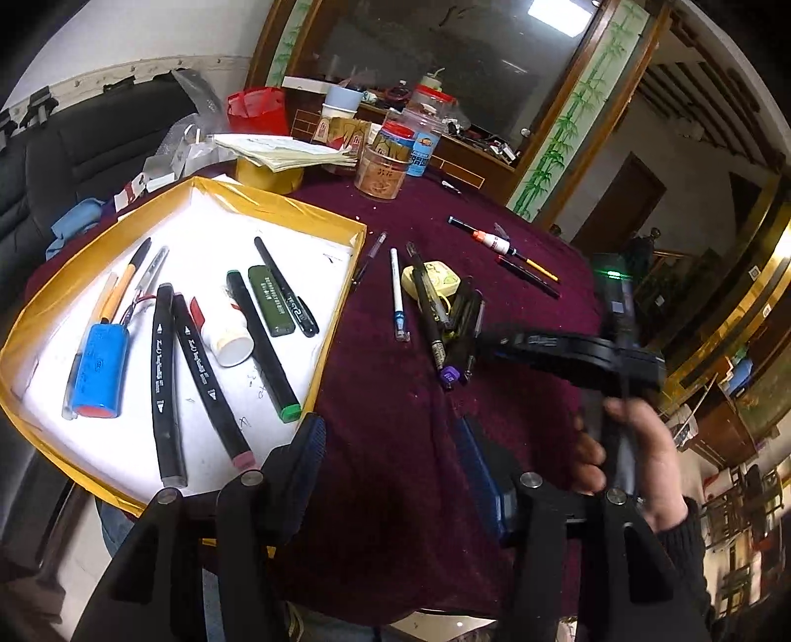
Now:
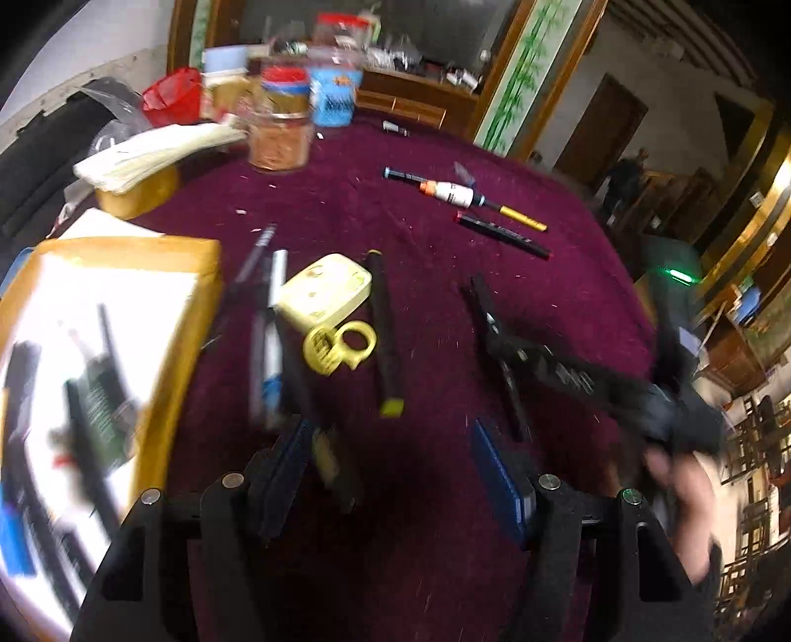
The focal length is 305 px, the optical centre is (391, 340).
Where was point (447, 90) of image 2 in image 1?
[490, 159]
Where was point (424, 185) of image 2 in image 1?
[476, 233]
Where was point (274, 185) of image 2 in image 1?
[375, 207]
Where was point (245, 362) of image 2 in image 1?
[378, 301]
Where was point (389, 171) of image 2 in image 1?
[452, 218]
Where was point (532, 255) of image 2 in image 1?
[547, 294]
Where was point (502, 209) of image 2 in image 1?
[527, 260]
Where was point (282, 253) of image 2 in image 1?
[394, 250]
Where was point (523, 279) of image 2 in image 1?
[540, 305]
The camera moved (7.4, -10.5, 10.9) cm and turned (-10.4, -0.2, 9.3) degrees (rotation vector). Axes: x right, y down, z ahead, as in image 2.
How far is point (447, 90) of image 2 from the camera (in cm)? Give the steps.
Match in image 1: (490, 159)
Lens distortion: too large to triangulate
Depth by eye ≈ 85.9 cm
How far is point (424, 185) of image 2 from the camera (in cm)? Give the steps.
Match in image 1: (476, 233)
Lens distortion: too large to triangulate
Depth by eye ≈ 36.8 cm
